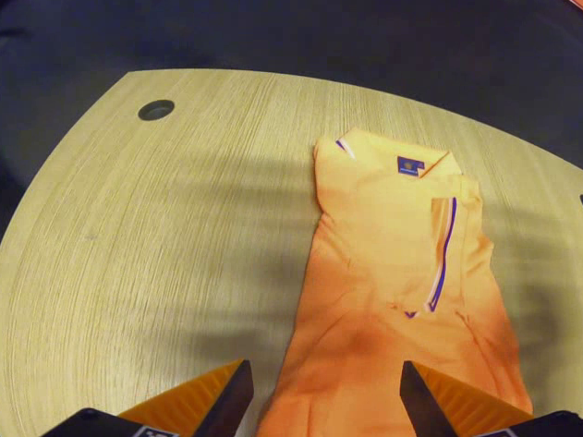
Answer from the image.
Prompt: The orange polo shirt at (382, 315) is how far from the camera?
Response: 250 millimetres

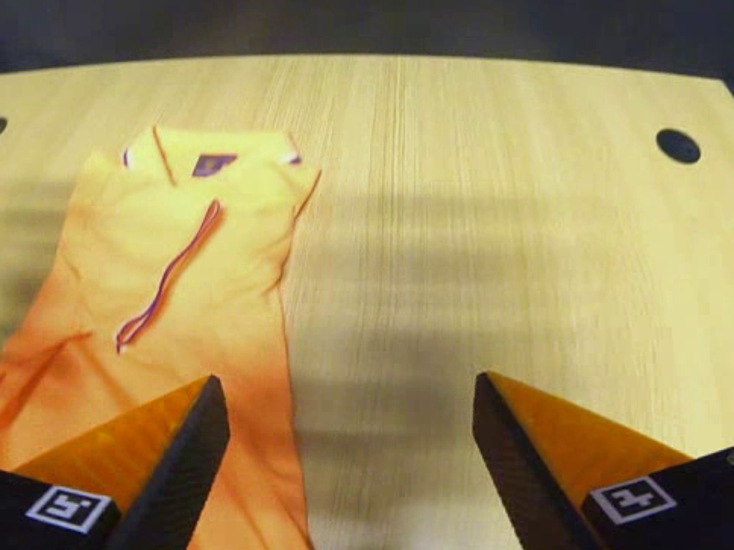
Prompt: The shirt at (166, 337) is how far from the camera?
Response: 327 millimetres

